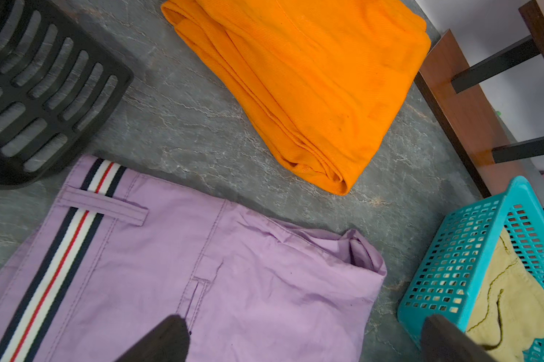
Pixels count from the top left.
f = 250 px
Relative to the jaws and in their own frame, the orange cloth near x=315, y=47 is 0.02 m right, 0.10 m up and 0.26 m forward.
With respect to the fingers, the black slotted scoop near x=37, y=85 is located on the left.
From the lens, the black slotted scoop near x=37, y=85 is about 0.19 m away.
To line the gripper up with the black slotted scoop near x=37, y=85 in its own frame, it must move 0.07 m up.
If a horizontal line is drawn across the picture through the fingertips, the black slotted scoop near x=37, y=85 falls above it.
